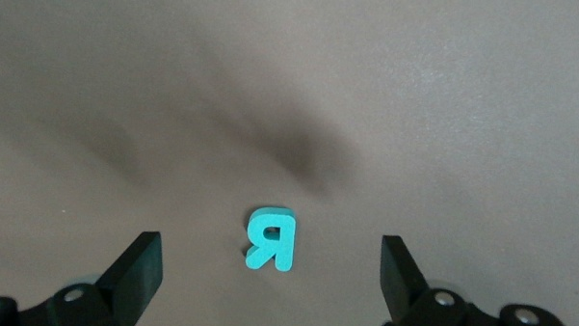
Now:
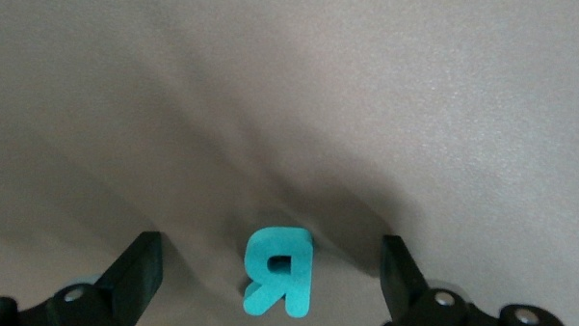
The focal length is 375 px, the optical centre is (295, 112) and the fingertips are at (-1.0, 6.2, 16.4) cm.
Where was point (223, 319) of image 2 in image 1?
[229, 272]
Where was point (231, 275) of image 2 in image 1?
[235, 239]
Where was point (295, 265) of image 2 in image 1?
[283, 234]
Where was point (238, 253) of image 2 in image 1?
[240, 221]
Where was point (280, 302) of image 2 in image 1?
[271, 260]
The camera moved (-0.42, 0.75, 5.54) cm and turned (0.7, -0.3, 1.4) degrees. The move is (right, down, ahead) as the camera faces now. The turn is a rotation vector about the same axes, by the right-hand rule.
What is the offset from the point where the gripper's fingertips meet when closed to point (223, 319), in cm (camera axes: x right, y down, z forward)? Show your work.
In image 1: (229, 272)
Lens distortion: small
Without the rotation = (229, 272) rotated by (-0.7, 0.3, -1.4) degrees = (235, 279)
Shift in y = 279 − 319 = -40 px
Pixels from centre = 279 − 112 = 167 px
Depth = (focal length × move down − pixels from centre × move ahead) / shift = (375 × 0.75 − 167 × 5.54) / (-40) = (281.25 − 925.18) / (-40) = -643.93 / (-40) = 16.1 cm
Right of the camera ≈ -3.2 cm
Down from the camera ≈ 9.0 cm
Offset = (right, down, depth) − fingertips = (-3.2, 9.0, 16.1) − (-1.0, 6.2, 16.4) = (-2.2, 2.8, -0.3) cm
Would the fingertips close on that exact spot? no
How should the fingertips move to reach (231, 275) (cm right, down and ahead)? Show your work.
In image 1: (235, 239)
Lens distortion: small
Without the rotation = (235, 239) rotated by (-0.7, 0.3, -1.4) degrees = (240, 245)
Shift in y = 245 − 275 = -30 px
Pixels from centre = 245 − 112 = 133 px
Depth = (focal length × move down − pixels from centre × move ahead) / shift = (375 × 0.75 − 133 × 5.54) / (-30) = (281.25 − 736.82) / (-30) = -455.57 / (-30) = 15.2 cm
Right of the camera = (x − centre x) × depth / focal length = (231 − 295) × 15.2 / 375 = -2.6 cm
Down from the camera = (y − centre y) × depth / focal length = (275 − 112) × 15.2 / 375 = 6.6 cm
Offset = (right, down, depth) − fingertips = (-2.6, 6.6, 15.2) − (-1.0, 6.2, 16.4) = (-1.6, 0.4, -1.2) cm
Would the fingertips close on that exact spot? yes
